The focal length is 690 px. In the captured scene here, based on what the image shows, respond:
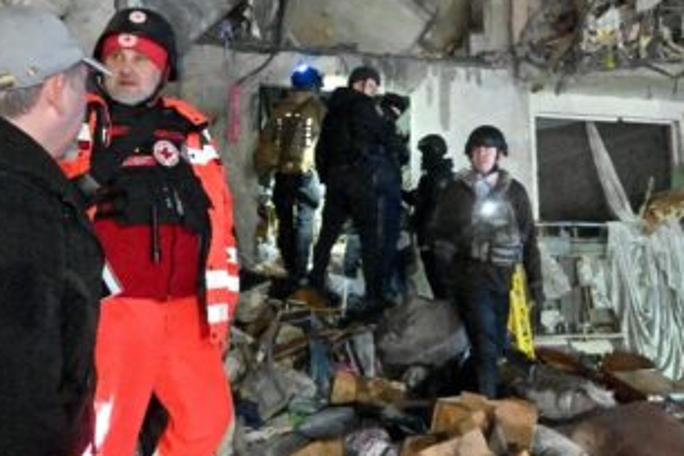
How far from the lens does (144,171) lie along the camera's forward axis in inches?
117

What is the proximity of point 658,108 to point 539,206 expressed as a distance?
2733 millimetres

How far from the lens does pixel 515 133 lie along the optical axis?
966 centimetres

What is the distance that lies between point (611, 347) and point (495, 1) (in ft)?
16.9

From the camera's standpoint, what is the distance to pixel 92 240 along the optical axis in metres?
1.48

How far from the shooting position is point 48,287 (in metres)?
1.28

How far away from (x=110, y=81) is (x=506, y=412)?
3.07 metres

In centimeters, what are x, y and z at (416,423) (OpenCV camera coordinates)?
(55, 138, 503)

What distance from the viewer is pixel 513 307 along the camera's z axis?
22.6 feet

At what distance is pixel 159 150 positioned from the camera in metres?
3.02

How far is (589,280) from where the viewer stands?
8.74 metres

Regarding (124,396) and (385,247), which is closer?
(124,396)

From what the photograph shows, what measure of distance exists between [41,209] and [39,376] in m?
0.30

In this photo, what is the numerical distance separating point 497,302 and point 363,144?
6.33ft

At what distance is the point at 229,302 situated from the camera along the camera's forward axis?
3.24 m

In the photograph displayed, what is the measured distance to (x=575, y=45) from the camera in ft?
30.3

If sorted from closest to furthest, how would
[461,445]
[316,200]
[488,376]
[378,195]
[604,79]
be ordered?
[461,445]
[488,376]
[378,195]
[316,200]
[604,79]

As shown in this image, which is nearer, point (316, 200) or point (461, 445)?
point (461, 445)

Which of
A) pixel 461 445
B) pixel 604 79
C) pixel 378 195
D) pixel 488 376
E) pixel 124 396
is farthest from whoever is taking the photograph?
pixel 604 79

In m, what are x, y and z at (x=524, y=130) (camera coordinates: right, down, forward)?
(2.62, -1.40, 9.69)

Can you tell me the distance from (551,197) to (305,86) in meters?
4.61

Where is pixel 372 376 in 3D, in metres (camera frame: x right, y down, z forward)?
(0.26, 1.19, 5.71)

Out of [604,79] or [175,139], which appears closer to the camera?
[175,139]
